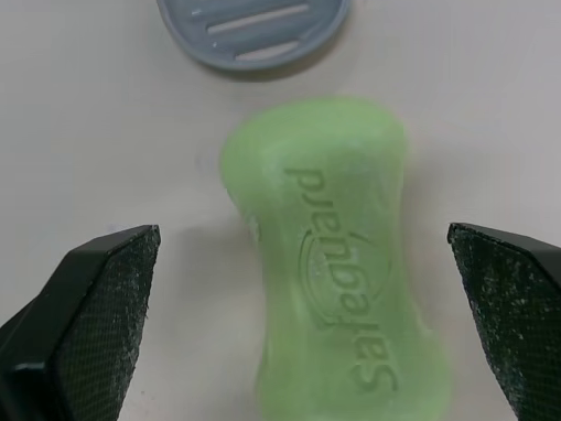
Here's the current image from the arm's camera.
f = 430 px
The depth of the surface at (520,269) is 7.6 centimetres.
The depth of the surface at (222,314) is 11.4 centimetres.
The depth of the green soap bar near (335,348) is 9.5 centimetres.
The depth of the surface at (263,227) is 10.2 centimetres.
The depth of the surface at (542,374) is 7.0 centimetres.
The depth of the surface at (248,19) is 12.2 centimetres.
